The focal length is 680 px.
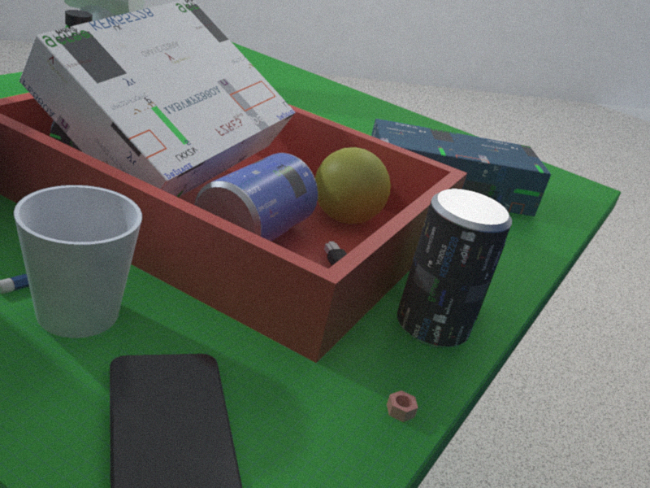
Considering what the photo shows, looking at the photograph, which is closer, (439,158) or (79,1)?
(439,158)

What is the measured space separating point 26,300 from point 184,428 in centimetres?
18.3

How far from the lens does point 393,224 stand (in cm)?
59.6

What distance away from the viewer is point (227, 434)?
0.44 meters

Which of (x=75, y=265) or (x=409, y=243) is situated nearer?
(x=75, y=265)

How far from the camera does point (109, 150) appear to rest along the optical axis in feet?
1.97

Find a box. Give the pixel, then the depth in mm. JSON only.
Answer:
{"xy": [156, 94], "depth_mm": 627}

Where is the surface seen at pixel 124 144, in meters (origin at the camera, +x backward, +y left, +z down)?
(-0.586, 0.172, -0.086)

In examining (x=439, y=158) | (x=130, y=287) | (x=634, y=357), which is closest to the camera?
(x=130, y=287)

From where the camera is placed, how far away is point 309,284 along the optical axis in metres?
0.51

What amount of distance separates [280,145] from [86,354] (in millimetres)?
406

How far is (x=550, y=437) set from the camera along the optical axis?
5.426ft

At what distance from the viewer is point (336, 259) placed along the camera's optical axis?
0.64 metres

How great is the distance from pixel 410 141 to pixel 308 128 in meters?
0.13

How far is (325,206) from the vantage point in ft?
2.34

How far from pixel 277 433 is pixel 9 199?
1.213 feet

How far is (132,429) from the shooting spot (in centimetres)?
42.9

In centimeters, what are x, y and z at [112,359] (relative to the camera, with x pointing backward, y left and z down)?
(-49.0, 15.3, 8.3)

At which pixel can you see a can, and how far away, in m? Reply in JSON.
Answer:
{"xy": [452, 267], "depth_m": 0.537}

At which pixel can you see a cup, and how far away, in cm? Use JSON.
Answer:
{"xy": [75, 270], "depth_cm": 46.2}
